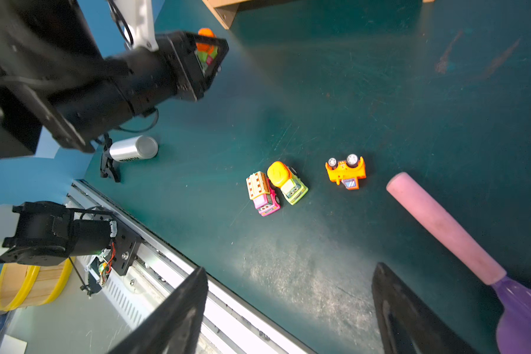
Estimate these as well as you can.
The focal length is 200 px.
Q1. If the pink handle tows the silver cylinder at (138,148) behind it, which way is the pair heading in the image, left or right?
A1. right

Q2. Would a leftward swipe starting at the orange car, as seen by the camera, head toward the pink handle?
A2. no

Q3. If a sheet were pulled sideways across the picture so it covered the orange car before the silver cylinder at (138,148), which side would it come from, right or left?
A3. right

